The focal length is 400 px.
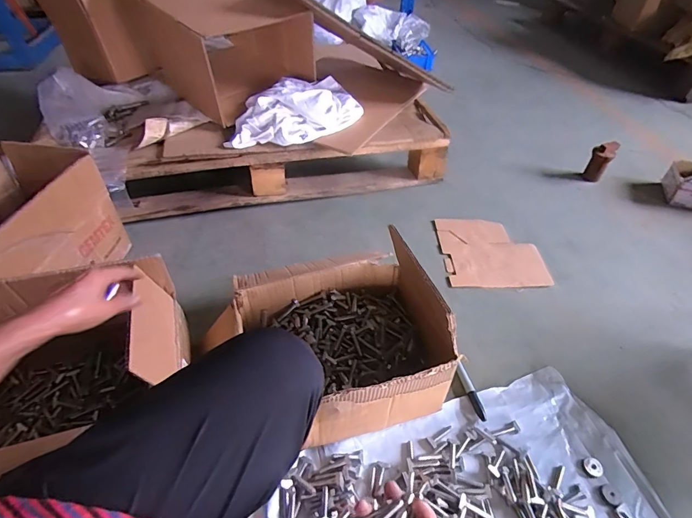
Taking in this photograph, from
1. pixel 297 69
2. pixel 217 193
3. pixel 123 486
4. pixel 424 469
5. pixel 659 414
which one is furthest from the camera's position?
pixel 297 69

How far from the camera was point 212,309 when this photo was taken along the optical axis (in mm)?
889

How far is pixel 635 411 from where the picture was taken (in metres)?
0.767

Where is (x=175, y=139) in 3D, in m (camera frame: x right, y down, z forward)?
(-0.440, -0.309, 1.053)

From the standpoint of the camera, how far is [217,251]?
3.511 feet

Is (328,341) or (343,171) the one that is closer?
(328,341)

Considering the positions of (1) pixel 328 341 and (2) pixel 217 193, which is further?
(2) pixel 217 193

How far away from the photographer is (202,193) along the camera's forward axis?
1187 mm

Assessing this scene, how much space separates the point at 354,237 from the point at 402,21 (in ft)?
5.783

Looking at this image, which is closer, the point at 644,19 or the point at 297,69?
the point at 297,69

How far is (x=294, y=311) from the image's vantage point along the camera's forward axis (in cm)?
78.5

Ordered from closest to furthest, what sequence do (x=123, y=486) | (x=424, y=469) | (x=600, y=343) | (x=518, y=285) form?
1. (x=123, y=486)
2. (x=424, y=469)
3. (x=600, y=343)
4. (x=518, y=285)

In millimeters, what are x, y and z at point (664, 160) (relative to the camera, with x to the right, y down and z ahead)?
(1245, -385, 1526)

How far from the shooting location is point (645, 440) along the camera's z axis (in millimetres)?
724

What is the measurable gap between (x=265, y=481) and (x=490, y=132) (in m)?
1.383

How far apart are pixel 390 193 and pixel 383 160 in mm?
123

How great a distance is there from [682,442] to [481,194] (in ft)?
2.513

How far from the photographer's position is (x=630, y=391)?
794 mm

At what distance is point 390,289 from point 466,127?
83.1cm

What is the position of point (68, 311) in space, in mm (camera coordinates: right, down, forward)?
(-297, 57, 437)

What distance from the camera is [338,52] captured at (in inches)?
70.76

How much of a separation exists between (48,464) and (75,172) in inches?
26.40

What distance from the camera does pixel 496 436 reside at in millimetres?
701
